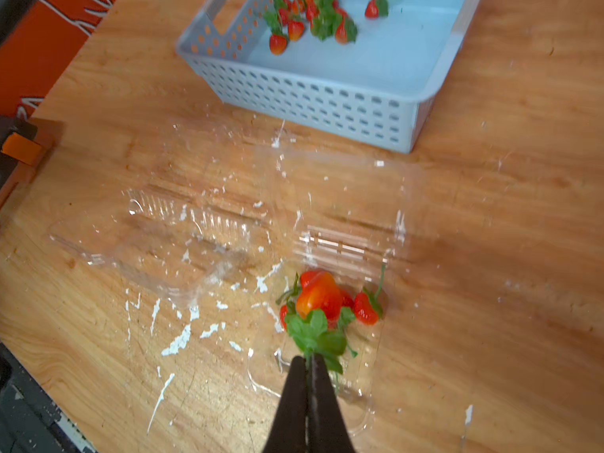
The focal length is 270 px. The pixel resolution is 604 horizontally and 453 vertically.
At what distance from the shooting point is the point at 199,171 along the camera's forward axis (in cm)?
35.1

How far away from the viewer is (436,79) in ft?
0.68

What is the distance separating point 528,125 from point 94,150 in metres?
0.58

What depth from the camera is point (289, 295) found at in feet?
0.83

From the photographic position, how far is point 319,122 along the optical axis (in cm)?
29.2

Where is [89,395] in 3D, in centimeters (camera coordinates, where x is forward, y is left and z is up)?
(28.9, 22.1, -16.4)

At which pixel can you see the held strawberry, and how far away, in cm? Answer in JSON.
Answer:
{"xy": [319, 294], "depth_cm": 21.0}

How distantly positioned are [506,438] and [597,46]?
13.42 inches

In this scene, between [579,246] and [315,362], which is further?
[579,246]

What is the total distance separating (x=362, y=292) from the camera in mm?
226

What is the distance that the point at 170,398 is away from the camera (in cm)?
26.2

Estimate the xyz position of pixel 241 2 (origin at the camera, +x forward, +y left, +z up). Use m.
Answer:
(0.453, 0.103, 0.361)

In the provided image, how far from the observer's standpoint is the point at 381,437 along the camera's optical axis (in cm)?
20.2

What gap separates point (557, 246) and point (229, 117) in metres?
0.38

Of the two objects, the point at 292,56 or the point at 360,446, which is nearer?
the point at 360,446

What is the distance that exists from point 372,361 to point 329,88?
8.80 inches

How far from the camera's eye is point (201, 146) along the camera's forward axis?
364mm

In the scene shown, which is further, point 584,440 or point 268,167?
point 268,167
